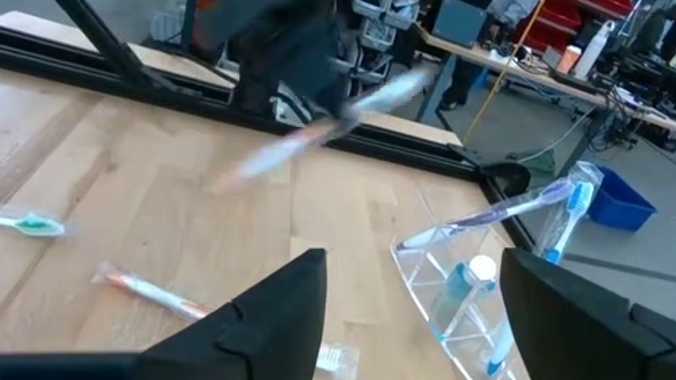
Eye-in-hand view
Q1. How deep is the green toothbrush at pixel (34,226) relative to the fingertips, in the gripper's pointing direction?
1. 37.8 centimetres 2. 20.2 centimetres
A1. 2. 20.2 centimetres

Q2. Where's the green toothbrush at pixel (34,226) relative to the claw, left or right?
1. left 2. right
A2. 1. left

